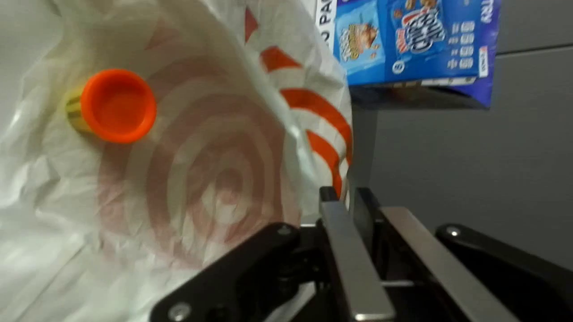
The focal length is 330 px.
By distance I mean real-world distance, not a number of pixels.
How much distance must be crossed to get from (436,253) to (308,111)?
308 millimetres

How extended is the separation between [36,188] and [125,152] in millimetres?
66

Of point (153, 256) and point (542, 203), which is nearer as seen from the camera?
point (153, 256)

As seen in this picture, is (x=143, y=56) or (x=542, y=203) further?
(x=542, y=203)

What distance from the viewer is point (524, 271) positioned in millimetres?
99

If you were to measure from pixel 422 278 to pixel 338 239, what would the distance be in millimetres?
27

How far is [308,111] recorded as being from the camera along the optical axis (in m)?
0.392

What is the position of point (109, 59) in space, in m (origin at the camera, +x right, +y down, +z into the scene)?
(-0.144, -0.083, 0.265)

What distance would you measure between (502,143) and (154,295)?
2.049 ft

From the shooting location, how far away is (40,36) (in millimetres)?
234

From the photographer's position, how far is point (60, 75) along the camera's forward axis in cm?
24.3

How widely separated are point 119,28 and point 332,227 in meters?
0.249

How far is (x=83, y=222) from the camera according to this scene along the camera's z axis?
0.255 meters

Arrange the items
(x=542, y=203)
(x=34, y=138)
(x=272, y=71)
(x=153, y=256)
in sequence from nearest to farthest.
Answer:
(x=34, y=138) < (x=153, y=256) < (x=272, y=71) < (x=542, y=203)

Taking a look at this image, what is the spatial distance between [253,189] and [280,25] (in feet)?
0.574

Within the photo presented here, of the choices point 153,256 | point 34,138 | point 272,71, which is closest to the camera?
point 34,138

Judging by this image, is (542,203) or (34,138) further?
(542,203)

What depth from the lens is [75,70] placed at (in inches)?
9.83

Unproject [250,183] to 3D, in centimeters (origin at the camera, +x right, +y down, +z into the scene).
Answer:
(-3.9, 2.2, 34.7)

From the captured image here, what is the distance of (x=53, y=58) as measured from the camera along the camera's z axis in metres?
0.240

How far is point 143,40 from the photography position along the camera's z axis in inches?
10.89

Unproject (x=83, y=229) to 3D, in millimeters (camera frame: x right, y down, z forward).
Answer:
(-157, 52, 253)

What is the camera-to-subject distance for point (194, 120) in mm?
318
